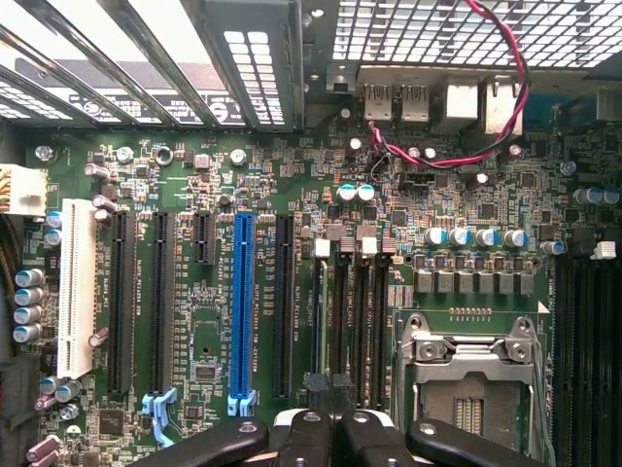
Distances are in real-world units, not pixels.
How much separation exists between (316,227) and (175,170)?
0.078 metres

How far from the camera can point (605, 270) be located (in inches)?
7.63

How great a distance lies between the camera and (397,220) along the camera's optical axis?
197mm

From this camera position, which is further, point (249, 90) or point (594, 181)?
point (594, 181)

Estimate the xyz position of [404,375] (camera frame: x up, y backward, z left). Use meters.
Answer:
(-0.070, -0.194, -0.048)

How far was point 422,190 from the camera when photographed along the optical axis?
0.198 metres

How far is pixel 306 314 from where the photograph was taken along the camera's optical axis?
197mm

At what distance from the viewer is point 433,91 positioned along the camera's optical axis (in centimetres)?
18.1

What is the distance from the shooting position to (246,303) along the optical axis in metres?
0.189

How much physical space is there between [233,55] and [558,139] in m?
0.175

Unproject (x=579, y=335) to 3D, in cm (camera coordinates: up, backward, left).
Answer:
(-5.0, -19.5, -13.9)

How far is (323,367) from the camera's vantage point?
0.192 metres

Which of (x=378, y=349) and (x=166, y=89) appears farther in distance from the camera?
(x=378, y=349)

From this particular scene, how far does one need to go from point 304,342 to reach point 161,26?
5.90 inches

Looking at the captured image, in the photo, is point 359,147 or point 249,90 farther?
point 359,147

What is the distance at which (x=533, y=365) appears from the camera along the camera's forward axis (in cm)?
19.3

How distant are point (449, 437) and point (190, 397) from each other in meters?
0.149

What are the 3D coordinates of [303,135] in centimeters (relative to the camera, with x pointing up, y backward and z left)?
(5.3, -19.8, 0.3)

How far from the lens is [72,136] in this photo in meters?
0.197

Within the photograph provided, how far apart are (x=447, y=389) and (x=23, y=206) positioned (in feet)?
0.744

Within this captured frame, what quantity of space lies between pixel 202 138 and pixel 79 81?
6.4cm
